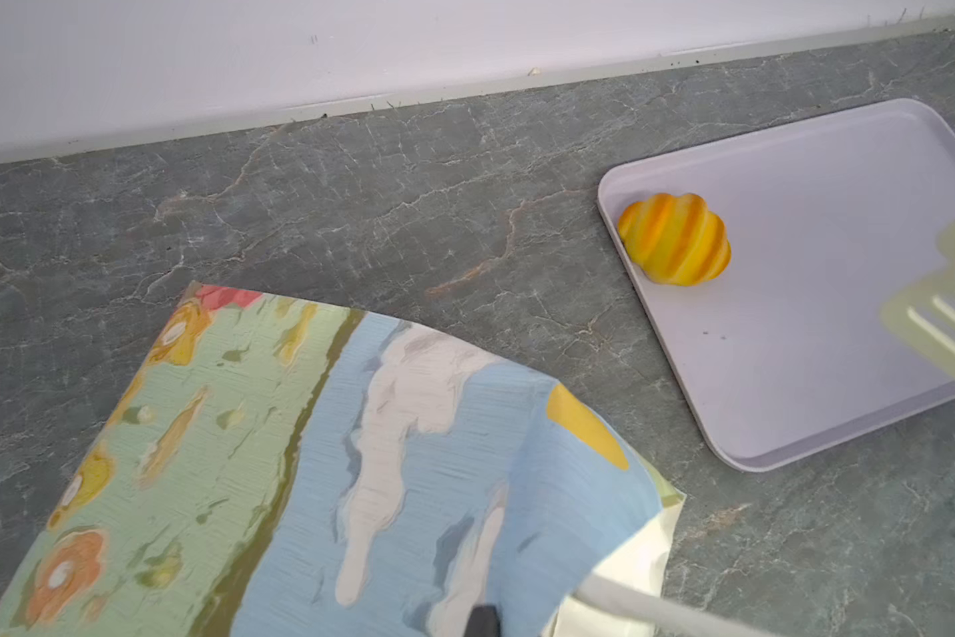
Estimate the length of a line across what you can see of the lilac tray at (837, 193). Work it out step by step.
Real size: about 27.8 cm
Edge pixels: (770, 128), (884, 424)
Apparent size = sqrt((884 - 770)^2 + (424 - 128)^2) = 317 px
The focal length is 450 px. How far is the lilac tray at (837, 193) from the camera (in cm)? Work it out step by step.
Depth = focal length * real size / apparent size = 450 * 27.8 / 317 = 39.5 cm
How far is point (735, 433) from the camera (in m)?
0.345
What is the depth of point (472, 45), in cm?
43.6
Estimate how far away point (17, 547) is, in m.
0.294
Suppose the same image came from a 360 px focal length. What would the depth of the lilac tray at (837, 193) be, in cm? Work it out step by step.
Depth = focal length * real size / apparent size = 360 * 27.8 / 317 = 31.6 cm
